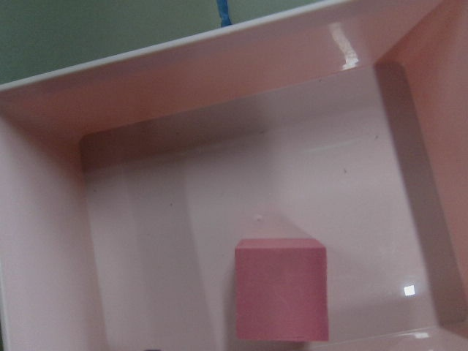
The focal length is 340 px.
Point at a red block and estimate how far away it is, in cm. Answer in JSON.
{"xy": [280, 272], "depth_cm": 24.3}
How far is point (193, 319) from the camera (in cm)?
30.3
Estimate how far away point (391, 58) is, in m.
0.30
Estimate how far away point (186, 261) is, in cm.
30.9
